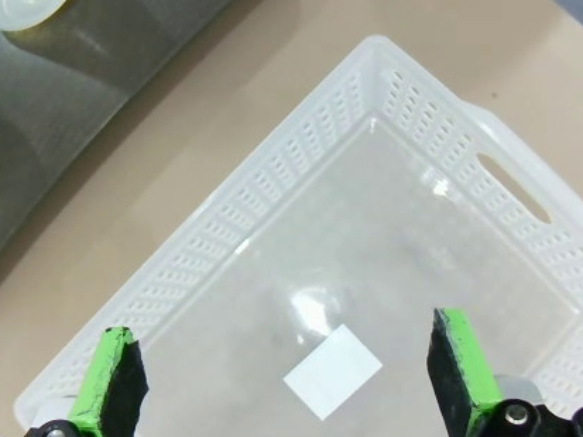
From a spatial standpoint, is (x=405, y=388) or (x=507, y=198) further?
(x=405, y=388)

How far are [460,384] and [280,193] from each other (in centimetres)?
21.0

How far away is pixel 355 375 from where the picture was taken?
11.80 inches

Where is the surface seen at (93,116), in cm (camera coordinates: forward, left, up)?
(34.0, 14.0, 7.3)

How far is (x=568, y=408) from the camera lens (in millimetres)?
221

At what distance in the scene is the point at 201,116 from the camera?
334mm

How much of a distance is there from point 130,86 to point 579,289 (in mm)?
322

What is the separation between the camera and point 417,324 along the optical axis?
11.78 inches

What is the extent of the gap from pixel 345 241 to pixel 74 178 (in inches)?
7.65

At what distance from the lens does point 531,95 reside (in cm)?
30.8

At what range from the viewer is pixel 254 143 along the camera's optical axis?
0.327 metres

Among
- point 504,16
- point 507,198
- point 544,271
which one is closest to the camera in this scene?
point 507,198

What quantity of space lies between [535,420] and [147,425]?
0.927 ft

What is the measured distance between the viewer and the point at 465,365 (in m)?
0.110

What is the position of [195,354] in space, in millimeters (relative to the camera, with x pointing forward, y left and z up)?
(313, 61, -87)

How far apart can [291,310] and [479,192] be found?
13.3 centimetres

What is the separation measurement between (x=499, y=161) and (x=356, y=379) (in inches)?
6.04

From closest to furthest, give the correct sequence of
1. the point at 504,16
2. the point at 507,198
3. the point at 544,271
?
the point at 507,198, the point at 544,271, the point at 504,16

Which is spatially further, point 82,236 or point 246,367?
point 82,236

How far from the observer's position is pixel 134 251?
12.92 inches

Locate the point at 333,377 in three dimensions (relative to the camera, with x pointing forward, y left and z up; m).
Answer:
(0.301, -0.026, -0.097)

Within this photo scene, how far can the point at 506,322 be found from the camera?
292 mm

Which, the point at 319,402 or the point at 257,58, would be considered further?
the point at 257,58
